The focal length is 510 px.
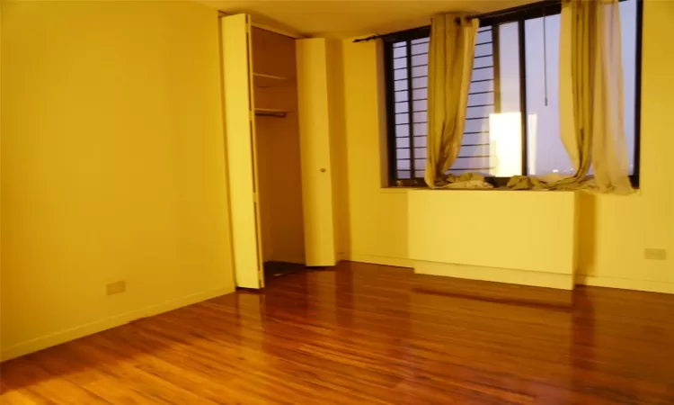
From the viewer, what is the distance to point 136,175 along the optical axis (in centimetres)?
365

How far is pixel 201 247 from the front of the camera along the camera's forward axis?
4.19m

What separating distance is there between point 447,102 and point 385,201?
4.14ft

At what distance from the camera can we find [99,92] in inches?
134

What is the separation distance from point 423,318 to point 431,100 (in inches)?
82.9

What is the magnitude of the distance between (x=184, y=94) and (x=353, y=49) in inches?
81.9

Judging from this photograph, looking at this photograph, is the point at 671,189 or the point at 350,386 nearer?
the point at 350,386

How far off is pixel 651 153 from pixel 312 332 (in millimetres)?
2929

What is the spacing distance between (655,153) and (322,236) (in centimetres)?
299

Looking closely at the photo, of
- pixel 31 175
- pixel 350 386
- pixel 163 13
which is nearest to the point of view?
pixel 350 386

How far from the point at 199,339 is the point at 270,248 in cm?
243

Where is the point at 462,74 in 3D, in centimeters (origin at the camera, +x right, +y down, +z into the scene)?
(112, -114, 452)

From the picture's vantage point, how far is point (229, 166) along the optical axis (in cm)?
440

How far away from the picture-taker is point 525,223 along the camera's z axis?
4.22 metres

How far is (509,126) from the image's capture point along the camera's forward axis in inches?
180

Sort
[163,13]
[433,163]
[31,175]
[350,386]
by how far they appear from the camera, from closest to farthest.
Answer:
[350,386], [31,175], [163,13], [433,163]

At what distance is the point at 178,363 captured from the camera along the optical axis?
291 centimetres

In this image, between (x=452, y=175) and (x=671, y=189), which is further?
(x=452, y=175)

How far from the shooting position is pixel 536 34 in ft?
14.4

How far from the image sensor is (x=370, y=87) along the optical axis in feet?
17.3

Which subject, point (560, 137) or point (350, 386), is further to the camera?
point (560, 137)

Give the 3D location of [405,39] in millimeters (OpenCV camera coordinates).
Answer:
(692, -1643, 5094)

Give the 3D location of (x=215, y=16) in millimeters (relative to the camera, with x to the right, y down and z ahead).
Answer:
(-1023, -1559, 4250)
